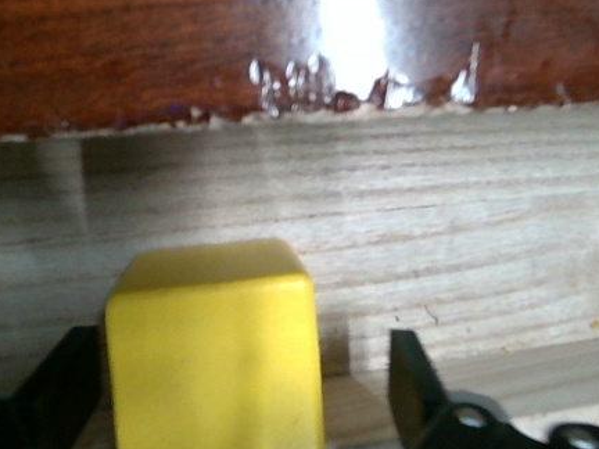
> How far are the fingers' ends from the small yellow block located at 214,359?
4.3 cm
